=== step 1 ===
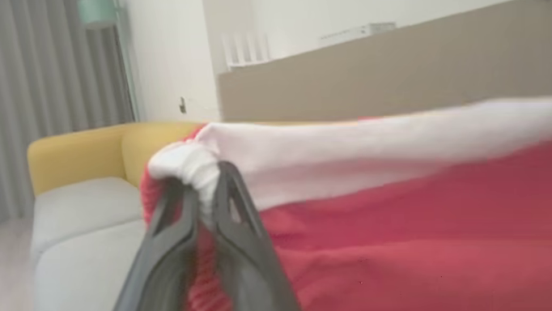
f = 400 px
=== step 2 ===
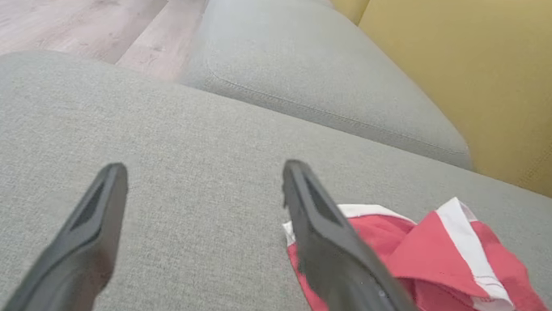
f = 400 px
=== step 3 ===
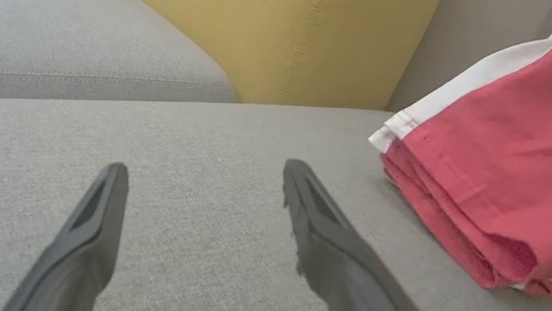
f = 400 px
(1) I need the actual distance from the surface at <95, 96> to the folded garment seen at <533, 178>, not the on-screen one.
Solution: Around 0.46 m, point to point.
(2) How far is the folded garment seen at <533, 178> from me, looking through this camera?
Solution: That's 0.30 m.
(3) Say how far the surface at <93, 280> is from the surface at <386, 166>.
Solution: 0.33 m
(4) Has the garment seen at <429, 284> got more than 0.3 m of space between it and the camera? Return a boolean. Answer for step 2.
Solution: False
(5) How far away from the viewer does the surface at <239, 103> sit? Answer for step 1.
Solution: About 1.73 m from the camera.
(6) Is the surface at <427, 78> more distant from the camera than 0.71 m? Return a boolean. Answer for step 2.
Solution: True
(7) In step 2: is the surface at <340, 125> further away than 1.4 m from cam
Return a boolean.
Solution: False
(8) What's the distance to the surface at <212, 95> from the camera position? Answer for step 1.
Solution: Approximately 1.91 m.
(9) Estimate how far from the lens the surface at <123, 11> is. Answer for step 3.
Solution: 0.70 m, roughly.
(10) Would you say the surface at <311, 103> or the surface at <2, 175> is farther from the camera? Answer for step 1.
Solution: The surface at <2, 175> is deeper.
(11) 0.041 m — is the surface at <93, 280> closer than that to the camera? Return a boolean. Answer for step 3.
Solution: False
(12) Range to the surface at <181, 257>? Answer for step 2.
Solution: About 0.26 m from the camera.
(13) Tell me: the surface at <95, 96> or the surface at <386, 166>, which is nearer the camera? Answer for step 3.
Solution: The surface at <386, 166> is the nearer one.
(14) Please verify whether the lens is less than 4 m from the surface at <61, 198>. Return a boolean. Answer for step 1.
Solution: True
